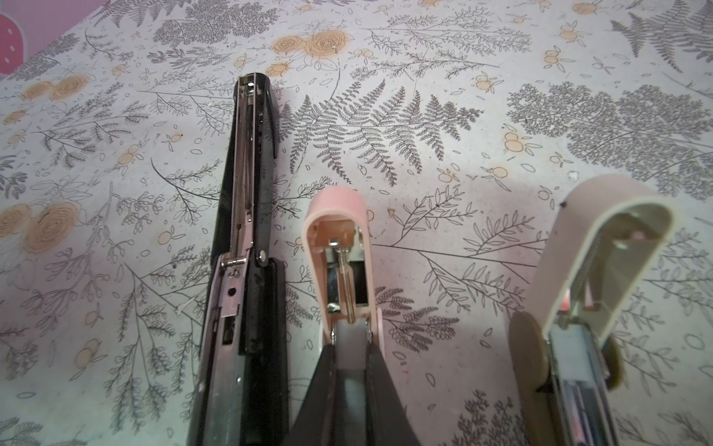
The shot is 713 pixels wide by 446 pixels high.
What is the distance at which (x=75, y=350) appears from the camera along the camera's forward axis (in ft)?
0.456

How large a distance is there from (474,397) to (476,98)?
183mm

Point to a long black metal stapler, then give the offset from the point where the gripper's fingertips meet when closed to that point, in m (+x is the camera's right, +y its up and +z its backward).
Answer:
(251, 154), offset (-0.061, 0.086, -0.059)

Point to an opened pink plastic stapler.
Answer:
(339,216)

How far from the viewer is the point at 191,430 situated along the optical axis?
3.60 inches

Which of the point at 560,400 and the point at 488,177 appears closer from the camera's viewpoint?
the point at 560,400

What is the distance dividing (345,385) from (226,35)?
1.123ft

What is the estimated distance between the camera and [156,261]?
159mm

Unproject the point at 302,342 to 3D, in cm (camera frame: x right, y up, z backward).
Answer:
(-2.5, -6.0, -12.8)

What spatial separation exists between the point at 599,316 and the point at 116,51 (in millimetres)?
471

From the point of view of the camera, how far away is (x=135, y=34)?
1.011 feet

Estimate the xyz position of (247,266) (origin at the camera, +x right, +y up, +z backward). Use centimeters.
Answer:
(-5.0, -2.3, -11.9)

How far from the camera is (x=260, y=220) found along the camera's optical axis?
0.134 m

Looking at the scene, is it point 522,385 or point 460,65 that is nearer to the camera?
point 522,385

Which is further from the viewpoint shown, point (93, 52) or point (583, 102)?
point (93, 52)

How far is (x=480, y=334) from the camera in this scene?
0.120 metres

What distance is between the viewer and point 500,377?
0.365ft

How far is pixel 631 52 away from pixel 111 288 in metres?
0.401

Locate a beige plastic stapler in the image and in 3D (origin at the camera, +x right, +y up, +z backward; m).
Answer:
(602, 231), at (0.077, -0.004, -0.076)

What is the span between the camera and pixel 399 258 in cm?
14.1
